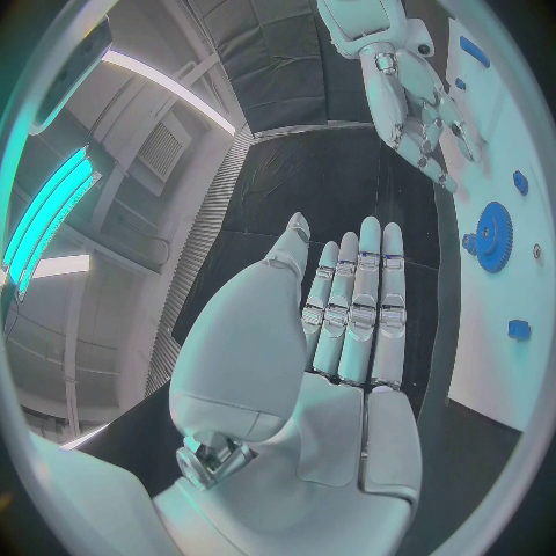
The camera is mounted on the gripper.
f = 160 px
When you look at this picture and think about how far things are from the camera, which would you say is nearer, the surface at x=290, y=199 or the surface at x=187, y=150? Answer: The surface at x=290, y=199
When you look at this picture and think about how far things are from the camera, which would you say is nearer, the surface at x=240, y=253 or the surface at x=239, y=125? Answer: The surface at x=240, y=253
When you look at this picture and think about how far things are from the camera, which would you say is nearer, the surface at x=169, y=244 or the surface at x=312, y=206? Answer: The surface at x=312, y=206
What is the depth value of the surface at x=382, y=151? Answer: 74.1 cm
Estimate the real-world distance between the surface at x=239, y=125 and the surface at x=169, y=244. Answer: 157.8 cm
